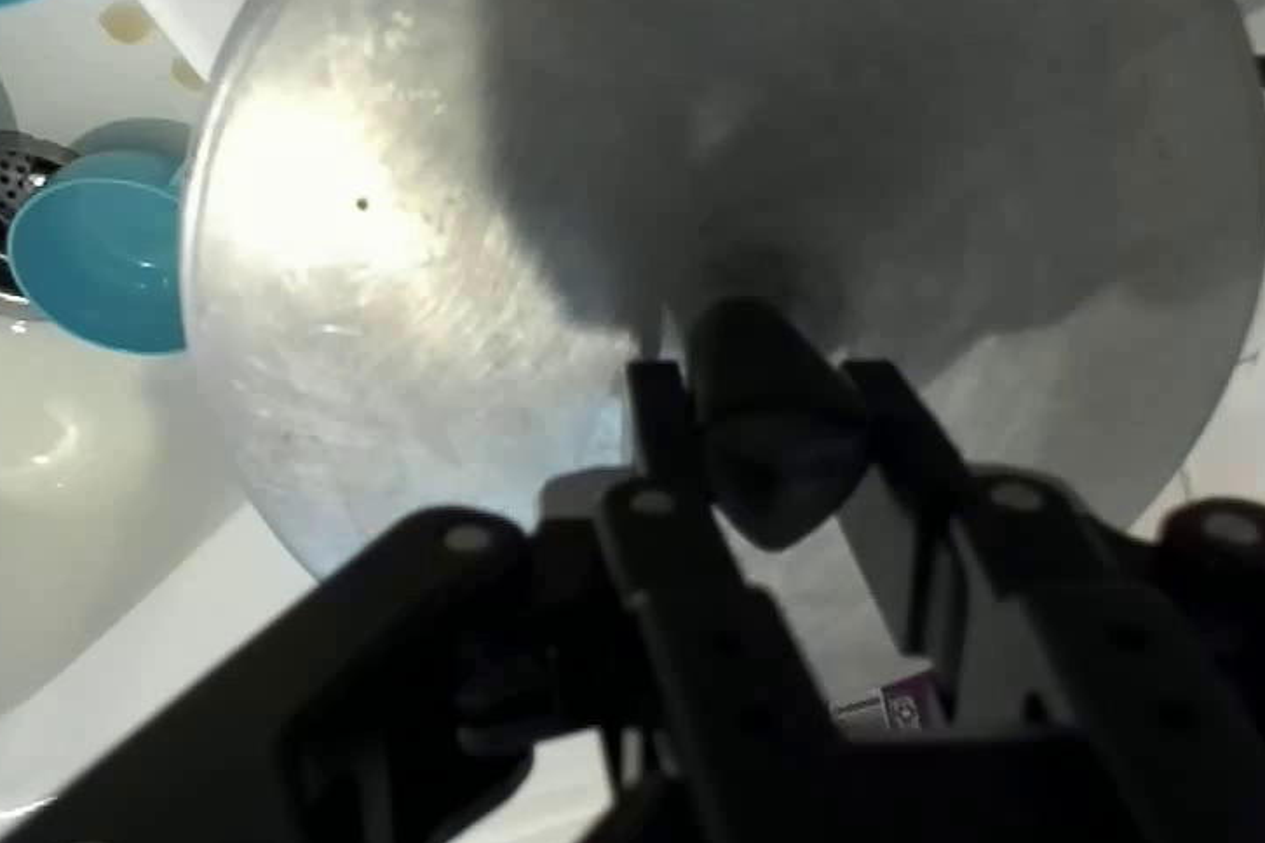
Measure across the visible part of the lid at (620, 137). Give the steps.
True size ≈ 13.8 cm
Edges: (192, 165), (1264, 96)
Size in pixels = √((1264 - 192)² + (165 - 96)²) = 1074 px
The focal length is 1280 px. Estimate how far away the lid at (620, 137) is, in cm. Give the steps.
Distance = focal length × true size / size in pixels = 1280 × 13.8 / 1074 = 16.4 cm
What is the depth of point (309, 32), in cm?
15.5
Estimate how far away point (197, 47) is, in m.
0.313
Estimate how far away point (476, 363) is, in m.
0.178
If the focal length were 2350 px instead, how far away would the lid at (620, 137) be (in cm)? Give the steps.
Distance = focal length × true size / size in pixels = 2350 × 13.8 / 1074 = 30.2 cm
